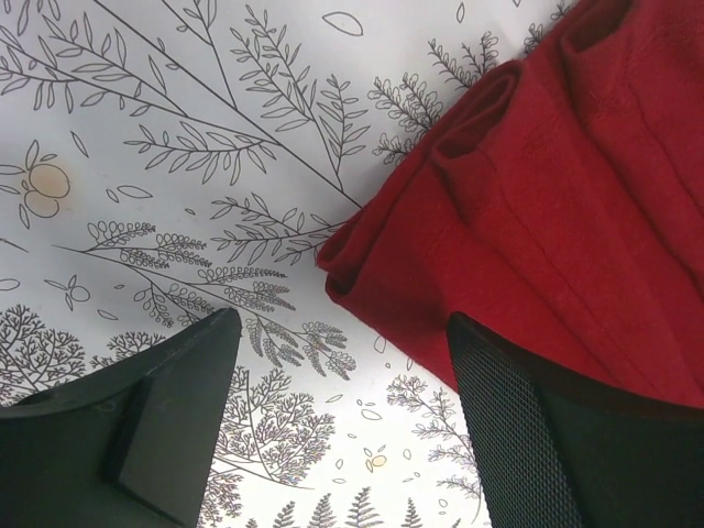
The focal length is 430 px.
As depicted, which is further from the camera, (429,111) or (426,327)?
(426,327)

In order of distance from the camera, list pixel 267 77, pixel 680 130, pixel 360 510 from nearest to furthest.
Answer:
pixel 267 77
pixel 680 130
pixel 360 510

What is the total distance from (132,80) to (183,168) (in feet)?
0.084

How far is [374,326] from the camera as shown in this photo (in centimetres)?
15.5

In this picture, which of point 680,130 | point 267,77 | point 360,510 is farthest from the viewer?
point 360,510

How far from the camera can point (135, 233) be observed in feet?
0.431

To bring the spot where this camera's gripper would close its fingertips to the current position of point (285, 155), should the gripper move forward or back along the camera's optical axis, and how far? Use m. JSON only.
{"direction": "back", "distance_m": 0.020}

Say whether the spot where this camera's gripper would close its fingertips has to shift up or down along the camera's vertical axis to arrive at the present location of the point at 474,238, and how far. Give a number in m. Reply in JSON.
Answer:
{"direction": "up", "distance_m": 0.028}

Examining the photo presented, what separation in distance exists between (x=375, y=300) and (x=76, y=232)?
94 millimetres

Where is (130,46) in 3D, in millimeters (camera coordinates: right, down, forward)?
(-54, -56, 109)

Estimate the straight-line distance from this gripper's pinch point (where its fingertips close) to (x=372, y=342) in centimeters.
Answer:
2.7

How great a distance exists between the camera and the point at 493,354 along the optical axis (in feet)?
0.337

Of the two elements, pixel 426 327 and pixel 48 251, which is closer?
pixel 48 251

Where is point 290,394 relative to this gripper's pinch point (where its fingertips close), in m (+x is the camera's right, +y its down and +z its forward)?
(-0.020, 0.033, 0.024)

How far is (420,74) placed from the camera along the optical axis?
12.6 cm

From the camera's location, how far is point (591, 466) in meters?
0.062

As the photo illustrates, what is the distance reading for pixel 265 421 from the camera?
17.8 cm

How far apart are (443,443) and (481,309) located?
8.5 cm

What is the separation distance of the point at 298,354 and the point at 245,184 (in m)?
0.069

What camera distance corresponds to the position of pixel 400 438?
0.657 feet

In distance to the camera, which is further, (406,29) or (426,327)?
(426,327)

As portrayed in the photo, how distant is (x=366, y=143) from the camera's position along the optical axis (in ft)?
0.436

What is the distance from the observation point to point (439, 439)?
0.206 metres

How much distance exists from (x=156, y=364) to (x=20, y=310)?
0.243ft

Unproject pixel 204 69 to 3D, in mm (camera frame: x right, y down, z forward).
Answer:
(-37, -53, 114)

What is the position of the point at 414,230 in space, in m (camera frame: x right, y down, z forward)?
(0.022, -0.012, 0.136)

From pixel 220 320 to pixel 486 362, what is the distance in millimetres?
77
